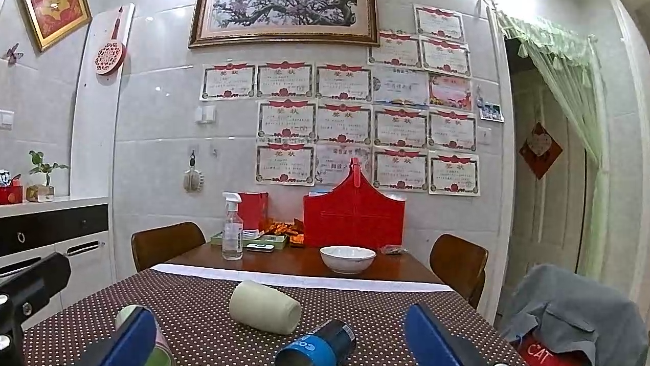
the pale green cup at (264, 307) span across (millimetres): 76
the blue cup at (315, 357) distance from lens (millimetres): 341
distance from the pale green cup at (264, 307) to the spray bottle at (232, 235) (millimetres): 545
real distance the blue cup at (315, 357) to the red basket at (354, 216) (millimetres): 945
